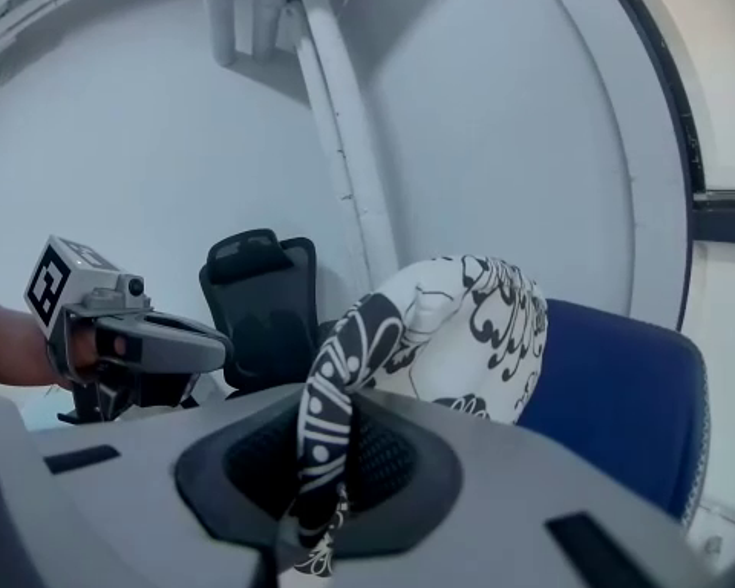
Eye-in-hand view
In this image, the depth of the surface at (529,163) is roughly 41.1 cm.
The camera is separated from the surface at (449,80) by 46.1 cm.
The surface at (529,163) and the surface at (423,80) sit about 40.2 cm from each other.
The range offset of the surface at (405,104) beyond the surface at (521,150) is 21.6 cm.
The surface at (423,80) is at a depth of 52.3 cm.
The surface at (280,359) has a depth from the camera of 89.9 cm.
